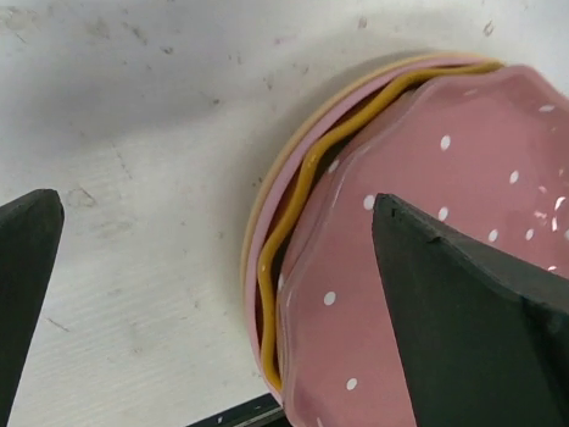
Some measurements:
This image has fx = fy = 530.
Q1. How far off are the gripper fingertips from the pink plate near column 474, row 148? Round it. Answer in a sentence.
A1. The Euclidean distance from the gripper fingertips to the pink plate near column 474, row 148 is 15cm.

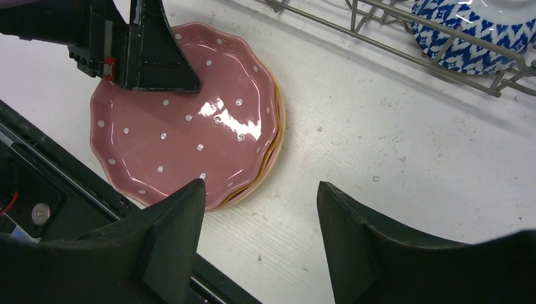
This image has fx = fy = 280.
Q2. How far off are the gripper fingertips from the blue-white bowl near column 497, row 20? Round it. Answer in a sentence.
A2. The Euclidean distance from the gripper fingertips to the blue-white bowl near column 497, row 20 is 24cm.

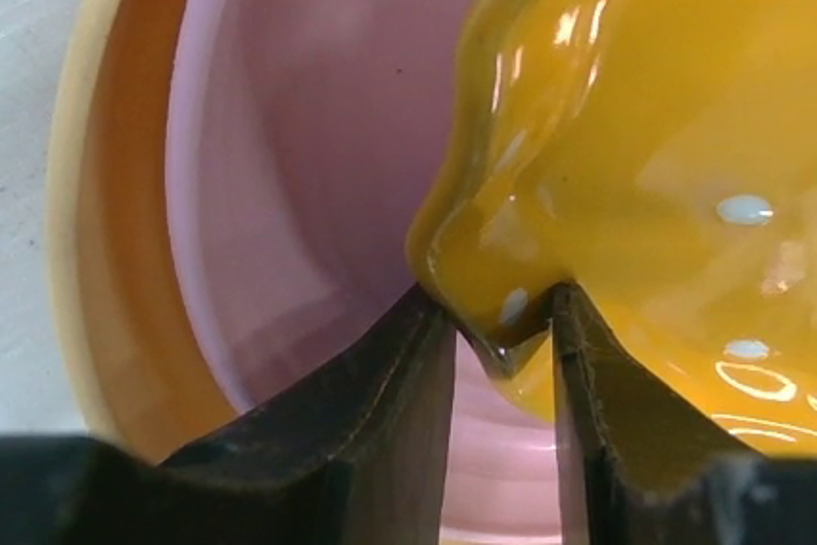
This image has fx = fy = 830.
Q3. How far off are the gripper fingertips from the tan plate near column 139, row 373? Round it. Answer in a sentence.
A3. The Euclidean distance from the gripper fingertips to the tan plate near column 139, row 373 is 6cm.

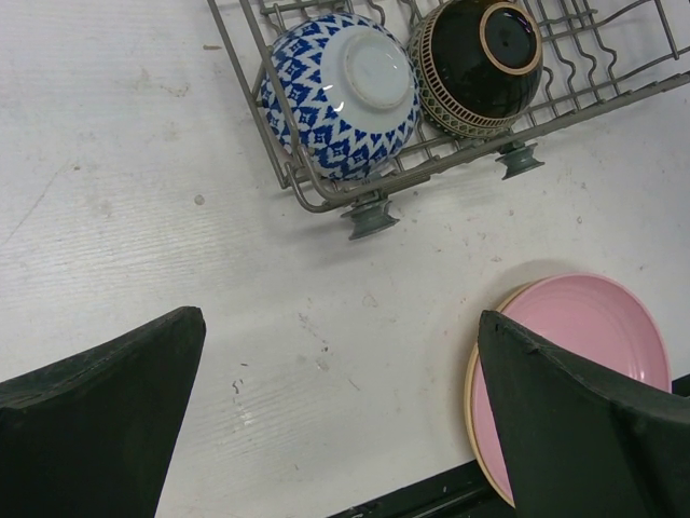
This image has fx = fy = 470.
Q4. How far off are the gripper fingertips from the blue-white bowl near column 340, row 59? Round it. Answer in a sentence.
A4. The Euclidean distance from the gripper fingertips to the blue-white bowl near column 340, row 59 is 20cm.

